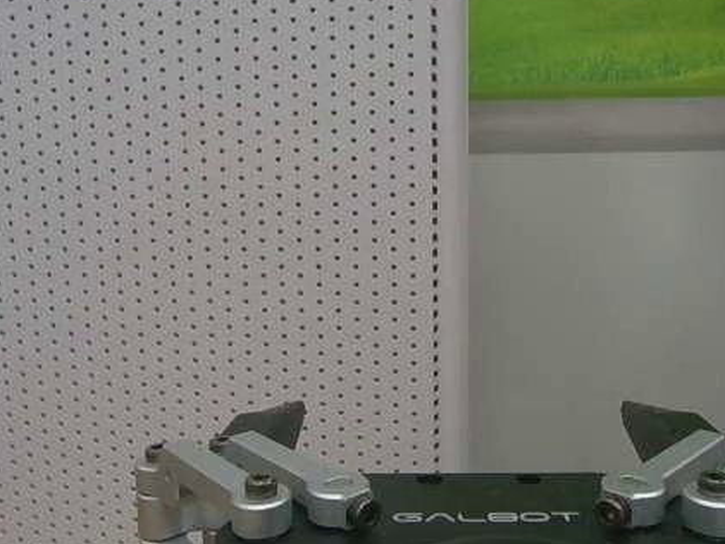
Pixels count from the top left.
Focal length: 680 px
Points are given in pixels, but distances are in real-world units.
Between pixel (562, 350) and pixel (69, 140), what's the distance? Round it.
Just about 31 inches.

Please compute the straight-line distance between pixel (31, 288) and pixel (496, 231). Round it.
The distance is about 27 inches.

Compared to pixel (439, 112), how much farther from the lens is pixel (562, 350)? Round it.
It's 20 inches deeper.

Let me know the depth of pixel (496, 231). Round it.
Looks like 43 inches.

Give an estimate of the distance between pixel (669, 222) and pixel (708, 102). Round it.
Approximately 8 inches.

